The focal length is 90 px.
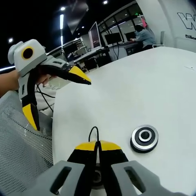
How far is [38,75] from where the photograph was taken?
0.170 m

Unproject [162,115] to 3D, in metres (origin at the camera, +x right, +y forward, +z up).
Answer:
(0.123, 0.129, -0.032)

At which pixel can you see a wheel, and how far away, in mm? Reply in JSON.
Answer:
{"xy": [144, 138], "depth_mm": 97}

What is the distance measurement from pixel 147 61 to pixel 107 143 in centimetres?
44.7

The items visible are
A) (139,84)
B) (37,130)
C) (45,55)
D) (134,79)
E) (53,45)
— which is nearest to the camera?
(37,130)

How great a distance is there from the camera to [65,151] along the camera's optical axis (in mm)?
142

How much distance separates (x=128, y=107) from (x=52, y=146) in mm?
200

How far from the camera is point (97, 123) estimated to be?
17.9cm

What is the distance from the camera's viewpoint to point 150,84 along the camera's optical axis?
0.216m

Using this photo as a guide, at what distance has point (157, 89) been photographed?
0.190 metres

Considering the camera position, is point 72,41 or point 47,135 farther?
point 72,41

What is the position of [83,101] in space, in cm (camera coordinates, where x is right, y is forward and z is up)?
(-4.7, 27.1, -1.2)

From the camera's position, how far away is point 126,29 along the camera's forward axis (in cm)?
268.9

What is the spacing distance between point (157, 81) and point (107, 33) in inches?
179.94

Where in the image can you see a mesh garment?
(14, 139)

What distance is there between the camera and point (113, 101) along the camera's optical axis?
0.727ft

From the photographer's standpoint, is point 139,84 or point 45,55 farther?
point 139,84

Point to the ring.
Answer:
[93,134]

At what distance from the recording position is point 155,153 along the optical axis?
85 millimetres

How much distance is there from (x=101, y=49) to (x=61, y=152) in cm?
66.7
